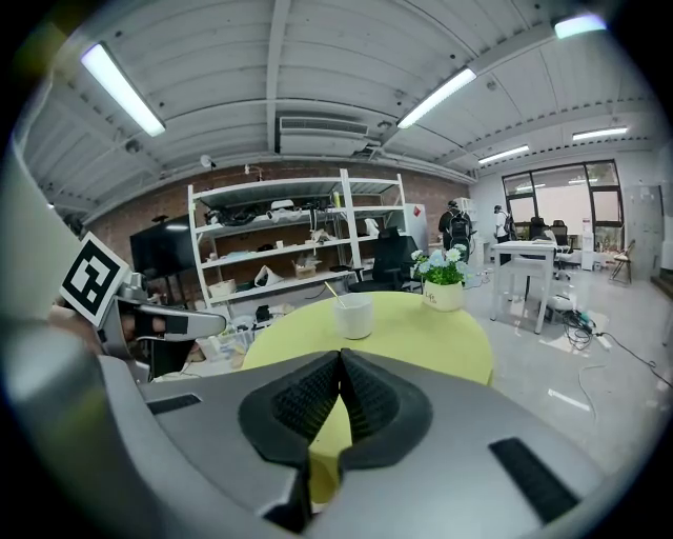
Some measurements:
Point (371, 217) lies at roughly 3.03 m from the camera.
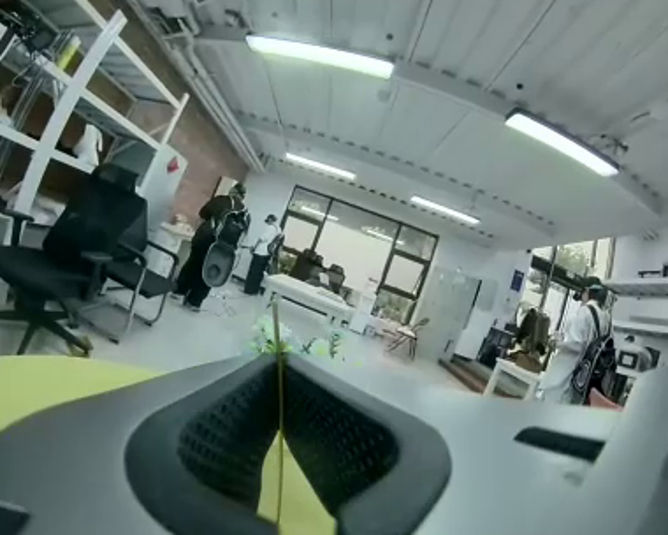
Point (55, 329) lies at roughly 0.99 m from the camera.
